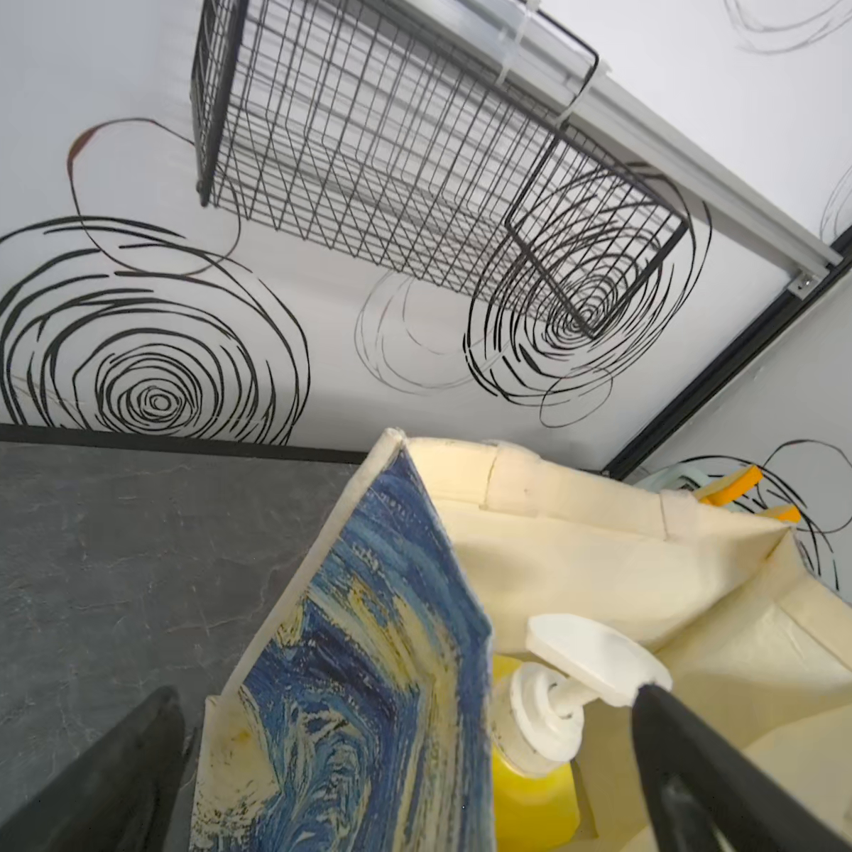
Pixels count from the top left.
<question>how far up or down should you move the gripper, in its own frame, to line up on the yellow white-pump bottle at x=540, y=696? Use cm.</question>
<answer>down by 8.2 cm</answer>
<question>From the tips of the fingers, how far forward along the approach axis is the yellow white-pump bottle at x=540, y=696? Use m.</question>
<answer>0.060 m</answer>
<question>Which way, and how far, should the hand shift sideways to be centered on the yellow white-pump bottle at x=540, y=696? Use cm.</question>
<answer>right by 5.3 cm</answer>
